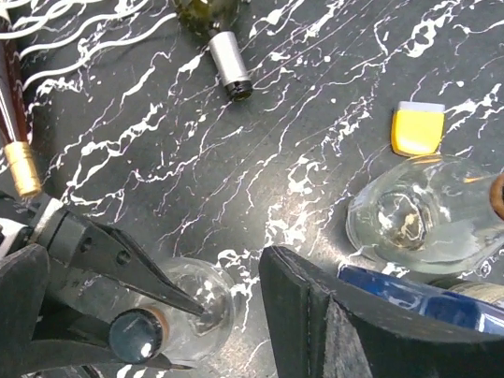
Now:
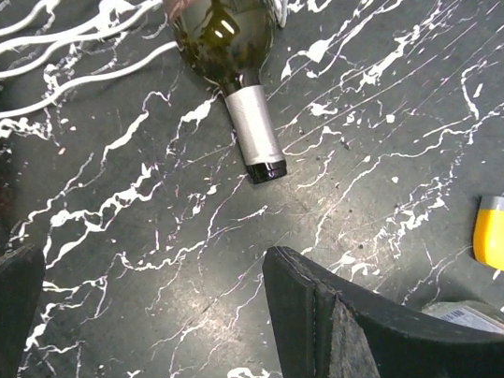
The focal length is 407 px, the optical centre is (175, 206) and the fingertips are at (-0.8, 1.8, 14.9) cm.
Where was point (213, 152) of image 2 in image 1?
[202, 91]
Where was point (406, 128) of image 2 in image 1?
[338, 65]
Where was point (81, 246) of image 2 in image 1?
[104, 168]
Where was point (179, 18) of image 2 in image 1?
out of view
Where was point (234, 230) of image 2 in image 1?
[219, 146]
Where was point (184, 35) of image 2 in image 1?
[179, 4]
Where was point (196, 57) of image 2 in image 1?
[189, 18]
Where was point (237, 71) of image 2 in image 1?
[214, 21]
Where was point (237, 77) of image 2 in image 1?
[214, 24]
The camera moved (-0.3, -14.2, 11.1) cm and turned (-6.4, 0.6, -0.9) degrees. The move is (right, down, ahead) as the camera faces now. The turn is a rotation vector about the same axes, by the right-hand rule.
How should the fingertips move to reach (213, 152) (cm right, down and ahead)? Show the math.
Same point in image 1: (202, 91)
Lens distortion: small
With the camera's turn undone = (202, 91) rotated by (6.4, -0.6, 0.9) degrees = (201, 41)
Disparity in y = 41 - 152 = -111 px
Pixels from centre = 41 - 206 = -165 px
Depth = (focal length * move down - pixels from centre * move ahead) / disparity = (407 * (-14.2) - (-165) * 11.1) / (-111) = (-5779.4 - (-1831.5)) / (-111) = -3947.9 / (-111) = 35.6 cm
Right of the camera = (x - centre x) * depth / focal length = (213 - 175) * 35.6 / 407 = 3.3 cm
Down from the camera = (y - centre y) * depth / focal length = (152 - 206) * 35.6 / 407 = -4.7 cm
Offset = (right, down, depth) - fingertips = (3.3, -4.7, 35.6) - (-0.8, 1.8, 14.9) = (4.1, -6.5, 20.7) cm
If I closed now, would that point be between the fingertips? no
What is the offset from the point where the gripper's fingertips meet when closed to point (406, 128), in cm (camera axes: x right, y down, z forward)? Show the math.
Same point in image 1: (338, 65)
Lens distortion: small
With the camera's turn undone = (338, 65) rotated by (6.4, -0.6, 0.9) degrees = (343, 15)
Disparity in y = 15 - 128 = -113 px
Pixels from centre = 15 - 206 = -191 px
Depth = (focal length * move down - pixels from centre * move ahead) / disparity = (407 * (-14.2) - (-191) * 11.1) / (-113) = (-5779.4 - (-2120.1)) / (-113) = -3659.3 / (-113) = 32.4 cm
Right of the camera ≈ 18.6 cm
Down from the camera ≈ -6.2 cm
Offset = (right, down, depth) - fingertips = (18.6, -6.2, 32.4) - (-0.8, 1.8, 14.9) = (19.4, -8.0, 17.5) cm
If I closed now, would that point be between the fingertips? no
